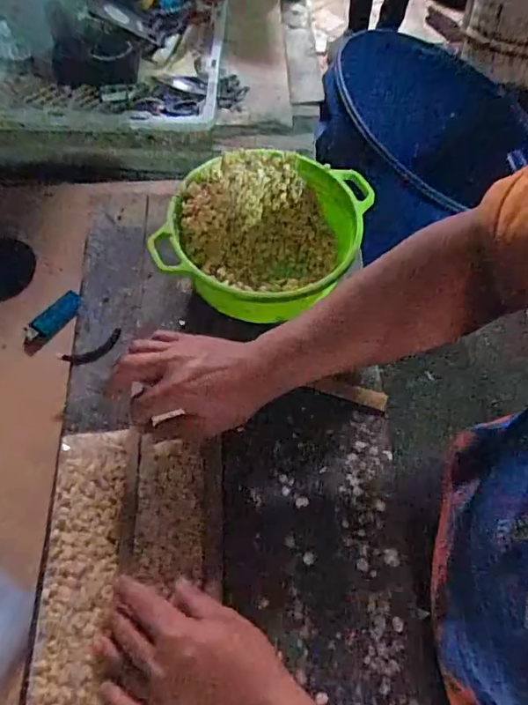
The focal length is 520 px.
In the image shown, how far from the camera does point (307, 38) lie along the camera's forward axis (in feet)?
3.25

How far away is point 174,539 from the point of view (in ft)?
1.51

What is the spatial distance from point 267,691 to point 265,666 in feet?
0.06

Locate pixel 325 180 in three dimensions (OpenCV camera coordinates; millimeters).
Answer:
(72, -202, 608)

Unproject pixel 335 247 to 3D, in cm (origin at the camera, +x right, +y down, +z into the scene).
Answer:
(8.7, -12.7, 62.5)

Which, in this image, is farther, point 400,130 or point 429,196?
point 400,130

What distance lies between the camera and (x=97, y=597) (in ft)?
1.46

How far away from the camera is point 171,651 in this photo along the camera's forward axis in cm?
35.7

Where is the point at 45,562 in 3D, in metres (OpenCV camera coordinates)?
(-0.193, 0.185, 0.456)

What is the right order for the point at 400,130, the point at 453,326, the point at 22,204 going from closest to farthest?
the point at 453,326
the point at 22,204
the point at 400,130

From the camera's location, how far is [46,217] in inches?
28.16

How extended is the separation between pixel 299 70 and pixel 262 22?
0.14m

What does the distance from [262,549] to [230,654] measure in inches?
5.10

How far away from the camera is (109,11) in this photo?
2.517ft

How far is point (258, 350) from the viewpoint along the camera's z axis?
47.0 cm

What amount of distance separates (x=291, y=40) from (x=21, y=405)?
32.44 inches

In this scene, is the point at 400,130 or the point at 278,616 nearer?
the point at 278,616

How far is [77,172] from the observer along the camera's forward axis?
0.80m

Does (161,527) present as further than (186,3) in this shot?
No

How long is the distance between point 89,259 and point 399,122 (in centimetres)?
113.1

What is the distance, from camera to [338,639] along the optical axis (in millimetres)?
456

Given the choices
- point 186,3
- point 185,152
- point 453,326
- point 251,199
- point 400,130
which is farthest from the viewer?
point 400,130

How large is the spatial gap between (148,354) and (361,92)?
1155 mm
